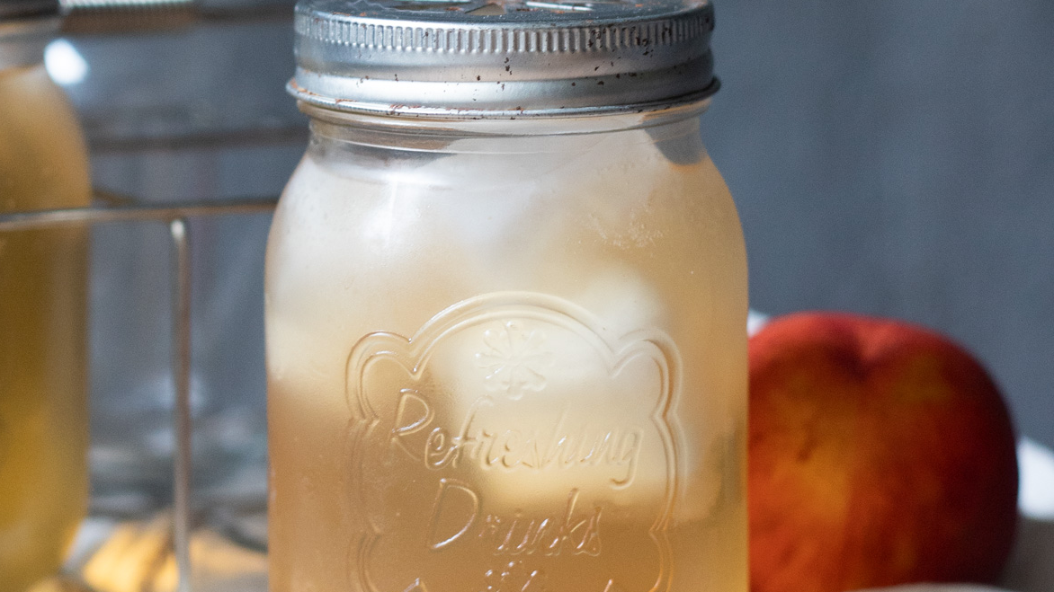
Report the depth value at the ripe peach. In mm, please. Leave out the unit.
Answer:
677
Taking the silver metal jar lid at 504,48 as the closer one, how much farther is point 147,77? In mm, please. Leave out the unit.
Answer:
225
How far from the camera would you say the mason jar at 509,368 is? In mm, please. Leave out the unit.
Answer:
579
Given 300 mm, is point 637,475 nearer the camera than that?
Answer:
No
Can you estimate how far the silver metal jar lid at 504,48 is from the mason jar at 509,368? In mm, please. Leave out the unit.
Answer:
54
